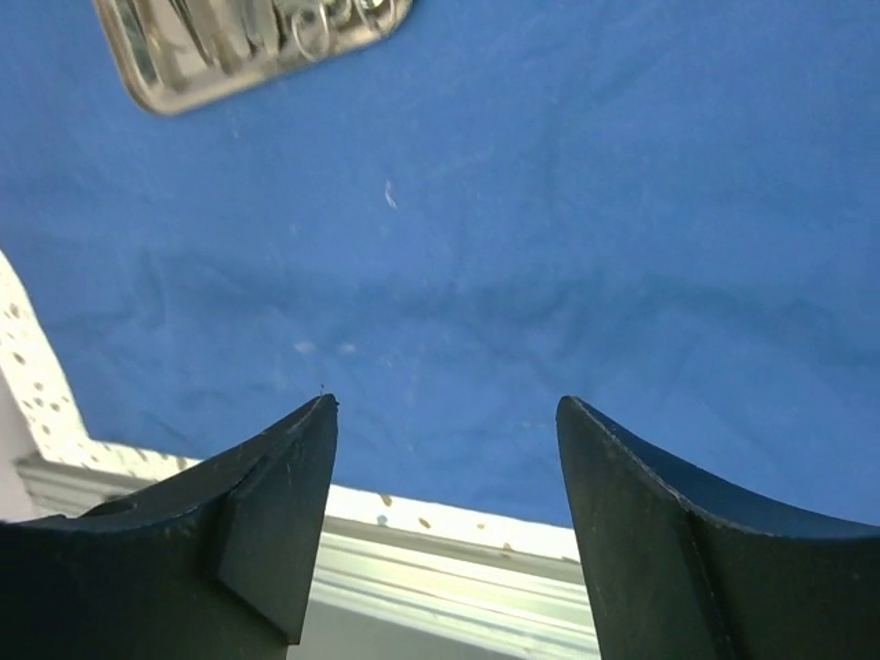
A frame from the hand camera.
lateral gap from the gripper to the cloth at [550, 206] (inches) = right by 2.2
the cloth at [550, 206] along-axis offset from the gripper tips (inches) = 6.5
